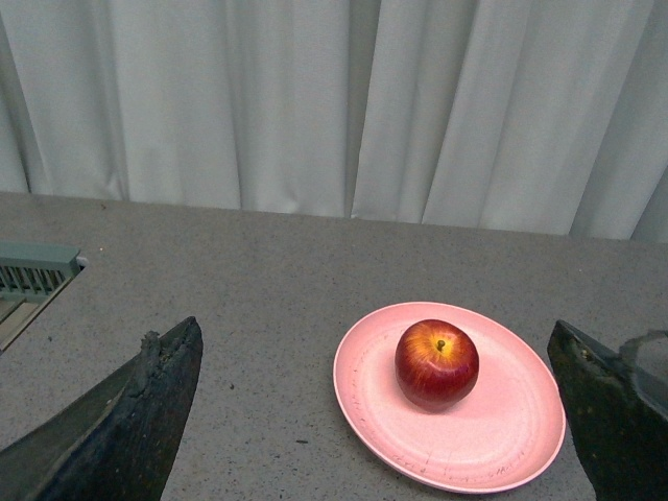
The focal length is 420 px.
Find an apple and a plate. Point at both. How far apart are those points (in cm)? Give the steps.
Apple: pixel (436, 362), depth ≈ 38.0 cm
Plate: pixel (493, 443), depth ≈ 38.4 cm
Difference in the image plane ≈ 9.3 cm
Depth difference = 38.4 - 38.0 = 0.4 cm
Straight-line distance = √(difference in the image plane² + depth difference²) = √(9.3² + 0.4²) = 9.3 cm
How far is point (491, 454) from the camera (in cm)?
37.4
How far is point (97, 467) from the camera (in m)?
0.063
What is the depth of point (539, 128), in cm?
65.0
